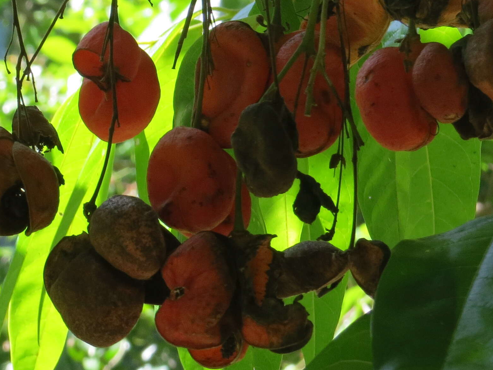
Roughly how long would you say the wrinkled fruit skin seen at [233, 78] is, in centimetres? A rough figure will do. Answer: Somewhere around 3 cm.
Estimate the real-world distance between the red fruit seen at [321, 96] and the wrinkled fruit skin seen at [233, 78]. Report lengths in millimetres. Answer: That's roughly 20 mm.
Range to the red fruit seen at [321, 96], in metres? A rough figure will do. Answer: 0.37 m, roughly.
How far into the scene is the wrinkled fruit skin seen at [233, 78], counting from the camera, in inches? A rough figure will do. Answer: 15 in from the camera.
